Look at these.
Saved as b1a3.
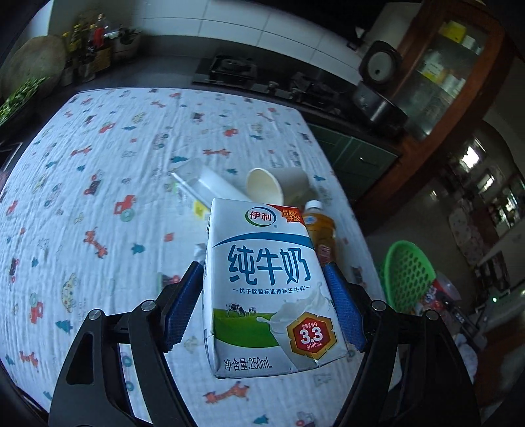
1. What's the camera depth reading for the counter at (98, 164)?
257 millimetres.
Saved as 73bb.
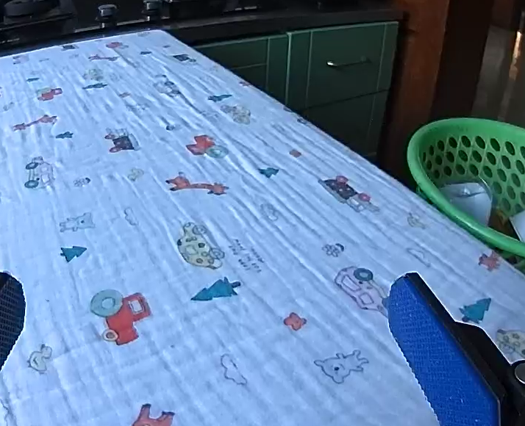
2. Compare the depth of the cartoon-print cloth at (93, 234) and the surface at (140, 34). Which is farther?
The surface at (140, 34).
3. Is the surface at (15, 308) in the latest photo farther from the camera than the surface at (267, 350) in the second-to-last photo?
Yes.
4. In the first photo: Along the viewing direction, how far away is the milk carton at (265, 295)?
93 millimetres.
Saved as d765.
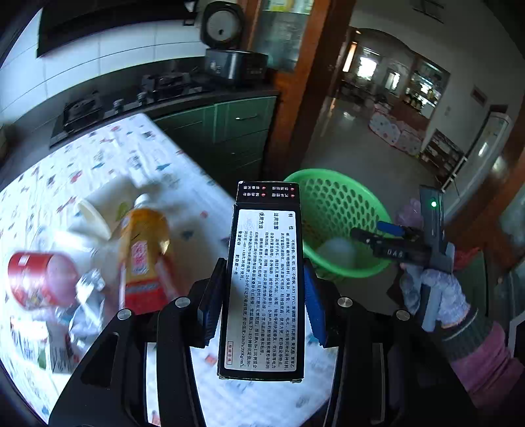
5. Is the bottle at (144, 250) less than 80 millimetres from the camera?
No.
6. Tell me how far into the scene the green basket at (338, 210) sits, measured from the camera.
518 millimetres.
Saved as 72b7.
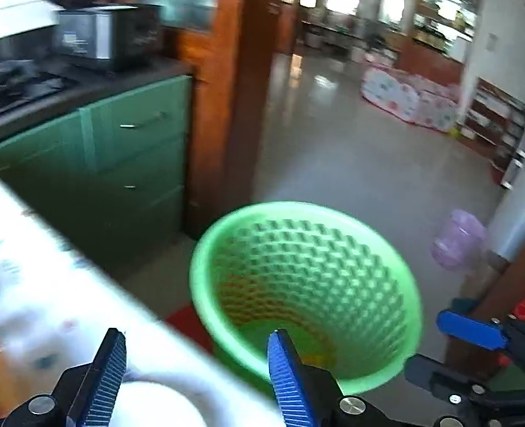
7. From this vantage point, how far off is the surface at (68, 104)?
717 millimetres.
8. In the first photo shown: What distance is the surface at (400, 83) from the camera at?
876 millimetres.
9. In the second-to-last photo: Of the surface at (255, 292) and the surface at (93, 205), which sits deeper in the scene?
The surface at (93, 205).
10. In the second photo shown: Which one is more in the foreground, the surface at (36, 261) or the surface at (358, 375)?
The surface at (358, 375).
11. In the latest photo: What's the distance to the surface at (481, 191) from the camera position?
2653 millimetres.
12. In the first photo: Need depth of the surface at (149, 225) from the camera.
237 millimetres.
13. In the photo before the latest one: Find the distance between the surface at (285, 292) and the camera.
98 millimetres.
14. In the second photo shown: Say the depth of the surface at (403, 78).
1273 millimetres.
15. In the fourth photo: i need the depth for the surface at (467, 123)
3516 millimetres.
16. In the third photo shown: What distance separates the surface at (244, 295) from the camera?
96 millimetres.
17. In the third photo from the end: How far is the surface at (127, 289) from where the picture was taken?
278 millimetres.
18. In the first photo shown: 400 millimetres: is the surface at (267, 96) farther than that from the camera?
Yes.
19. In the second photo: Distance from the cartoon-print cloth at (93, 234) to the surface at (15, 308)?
225 millimetres.
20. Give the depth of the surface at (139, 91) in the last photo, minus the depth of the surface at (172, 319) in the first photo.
826 millimetres.
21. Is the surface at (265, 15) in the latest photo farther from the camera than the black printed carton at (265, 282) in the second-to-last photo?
Yes.
